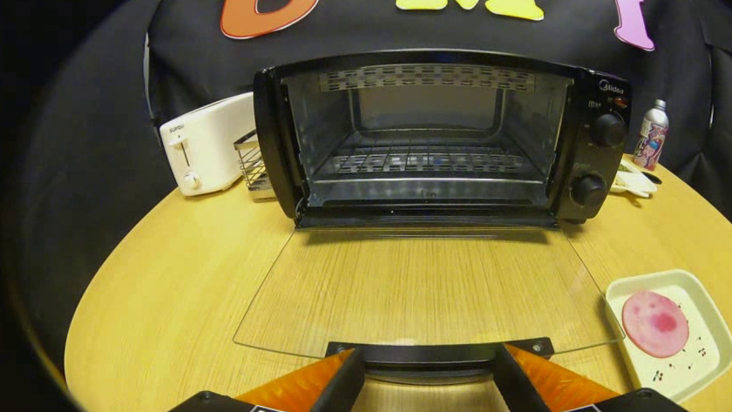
**how far is the white toaster at [204, 143] from the dark door handle at [439, 351] in real life
1: 247 millimeters
2: 148 millimeters
3: 412 millimeters
4: 688 millimeters**
3: 412 millimeters

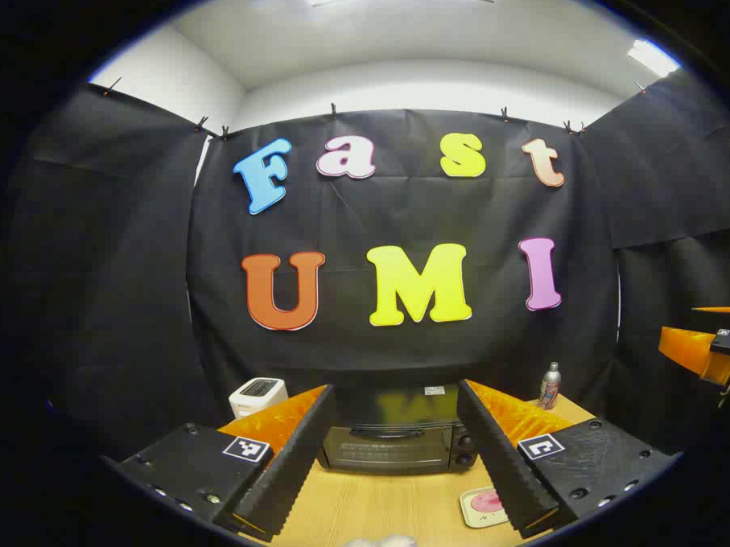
**how far is the white toaster at [257, 396] from the electric oven at [391, 449] in real life
1: 653 millimeters
2: 1175 millimeters
3: 363 millimeters**
3: 363 millimeters

